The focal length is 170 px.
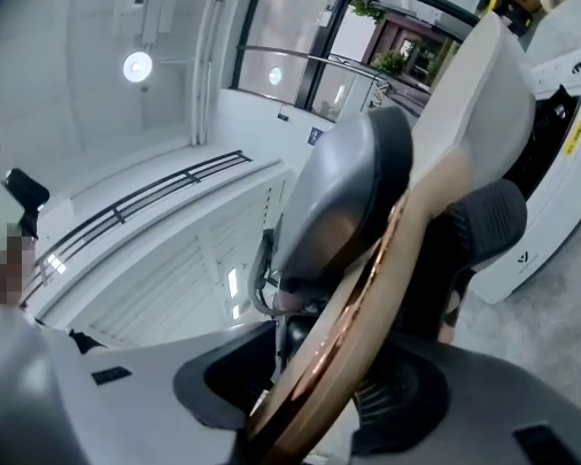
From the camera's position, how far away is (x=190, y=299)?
118.32 inches

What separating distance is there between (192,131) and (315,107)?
2.819 m

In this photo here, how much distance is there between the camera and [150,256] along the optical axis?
5.018ft

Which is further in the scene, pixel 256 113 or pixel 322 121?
pixel 256 113

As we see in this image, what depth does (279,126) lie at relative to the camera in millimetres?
2990

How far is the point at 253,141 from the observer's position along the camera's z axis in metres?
3.416

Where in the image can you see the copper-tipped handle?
(368, 307)

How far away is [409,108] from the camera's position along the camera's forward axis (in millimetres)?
1811

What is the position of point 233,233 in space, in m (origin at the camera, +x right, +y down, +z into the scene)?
(-1.145, 0.018, 3.453)

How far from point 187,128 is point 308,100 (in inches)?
121.22

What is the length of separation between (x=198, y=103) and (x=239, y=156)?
1574mm

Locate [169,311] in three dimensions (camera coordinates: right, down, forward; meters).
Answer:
(-2.123, 1.335, 2.563)

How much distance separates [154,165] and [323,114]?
331.0cm

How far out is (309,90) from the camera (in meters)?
2.489

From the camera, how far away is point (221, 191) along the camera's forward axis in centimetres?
232.1

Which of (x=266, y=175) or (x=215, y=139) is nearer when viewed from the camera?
(x=266, y=175)

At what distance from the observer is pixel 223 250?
11.160ft

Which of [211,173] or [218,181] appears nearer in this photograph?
[218,181]
